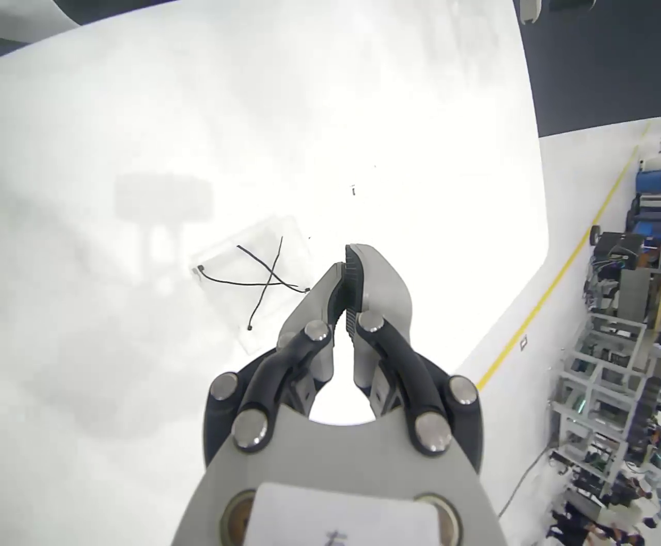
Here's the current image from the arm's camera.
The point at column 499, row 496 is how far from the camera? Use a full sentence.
By my estimate, the point at column 499, row 496 is 274.4cm from the camera.
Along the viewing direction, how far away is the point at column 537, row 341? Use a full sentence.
The range from the camera to the point at column 537, row 341 is 264.2cm.
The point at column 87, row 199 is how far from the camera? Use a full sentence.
The point at column 87, row 199 lies at roughly 17.4cm from the camera.
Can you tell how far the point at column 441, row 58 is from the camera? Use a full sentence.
The point at column 441, row 58 has a depth from the camera of 33.6cm.
